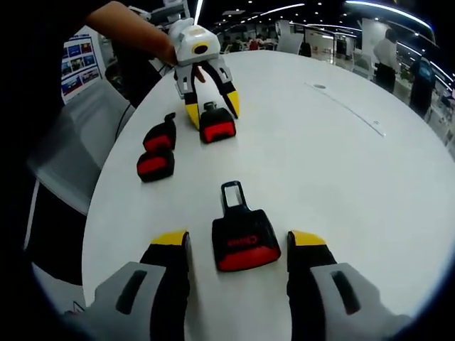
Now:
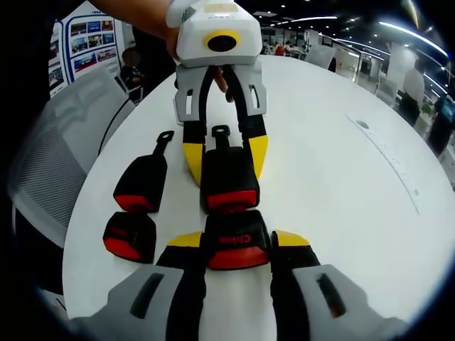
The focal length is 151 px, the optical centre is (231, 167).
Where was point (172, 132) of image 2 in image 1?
[174, 113]
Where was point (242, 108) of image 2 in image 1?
[218, 80]
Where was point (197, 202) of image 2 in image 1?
[200, 138]
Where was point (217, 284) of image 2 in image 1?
[220, 173]
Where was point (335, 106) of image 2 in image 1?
[296, 79]
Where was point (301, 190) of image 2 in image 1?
[266, 122]
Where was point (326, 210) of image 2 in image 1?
[286, 129]
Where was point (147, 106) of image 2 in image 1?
[146, 105]
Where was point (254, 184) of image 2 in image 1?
[232, 115]
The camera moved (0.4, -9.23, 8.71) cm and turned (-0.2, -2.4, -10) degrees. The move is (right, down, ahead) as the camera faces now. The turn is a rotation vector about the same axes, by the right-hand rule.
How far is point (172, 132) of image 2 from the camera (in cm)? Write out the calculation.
In image 1: (174, 113)
Lens distortion: too large to triangulate
Depth ~ 24.2 cm
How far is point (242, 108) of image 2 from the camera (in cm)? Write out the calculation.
In image 1: (218, 80)
Lens distortion: too large to triangulate
Depth ~ 14.9 cm
